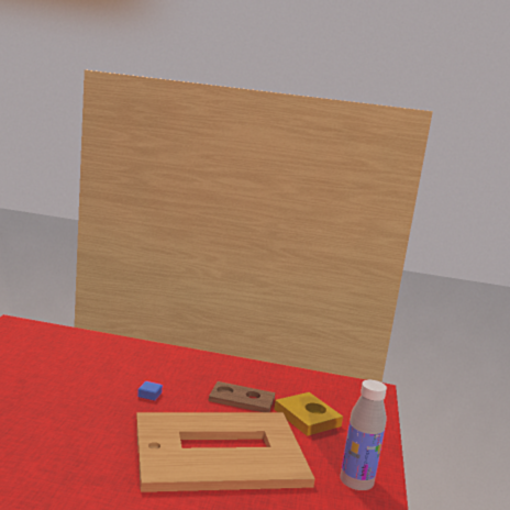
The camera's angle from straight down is 75°.
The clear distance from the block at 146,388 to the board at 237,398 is 7.4 cm.
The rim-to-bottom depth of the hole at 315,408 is 1.2 cm.
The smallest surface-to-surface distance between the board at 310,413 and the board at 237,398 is 0.6 cm.
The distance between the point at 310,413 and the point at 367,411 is 17.9 cm.
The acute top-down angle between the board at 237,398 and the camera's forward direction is 80°.
